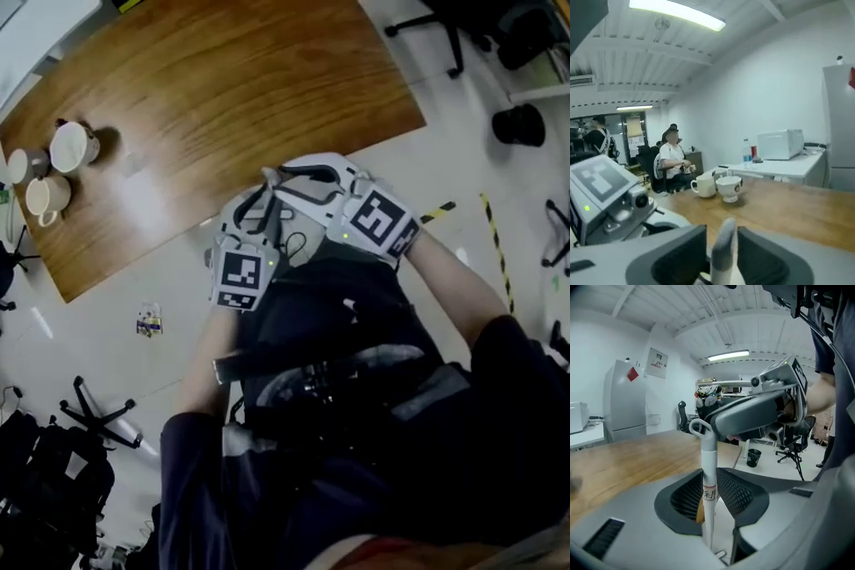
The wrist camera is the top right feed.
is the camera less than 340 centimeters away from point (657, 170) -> Yes.
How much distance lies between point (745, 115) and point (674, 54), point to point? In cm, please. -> Just about 181.6 centimeters.
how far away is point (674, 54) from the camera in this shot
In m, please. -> 2.348 meters, roughly.
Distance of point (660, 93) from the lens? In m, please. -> Point (660, 93) sits about 4.564 meters away.
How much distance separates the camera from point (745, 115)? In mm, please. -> Point (745, 115) sits about 2364 millimeters away.
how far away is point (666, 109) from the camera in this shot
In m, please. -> It's 5.300 meters away.
